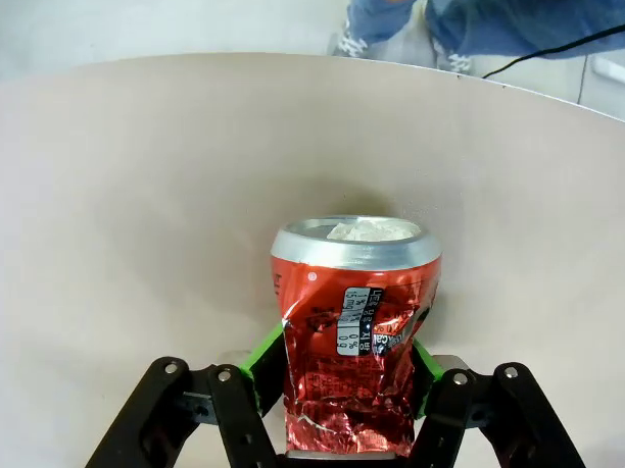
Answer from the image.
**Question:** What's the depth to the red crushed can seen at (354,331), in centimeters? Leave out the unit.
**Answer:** 10.0

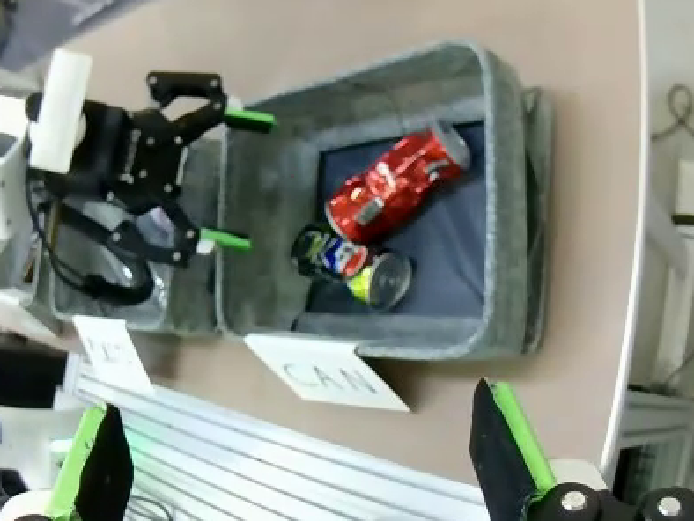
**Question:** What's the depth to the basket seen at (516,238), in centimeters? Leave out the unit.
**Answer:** 44.0

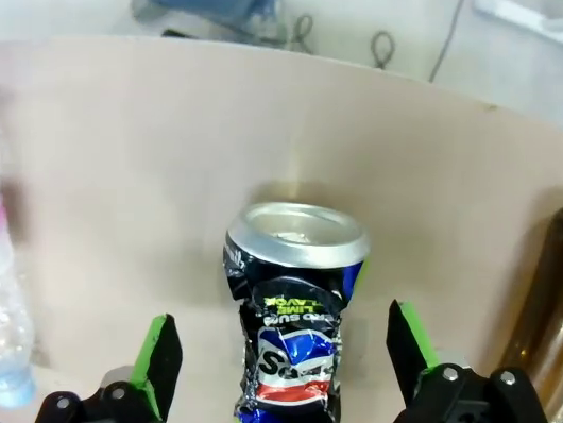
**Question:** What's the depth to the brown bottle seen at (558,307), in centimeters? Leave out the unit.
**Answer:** 12.9

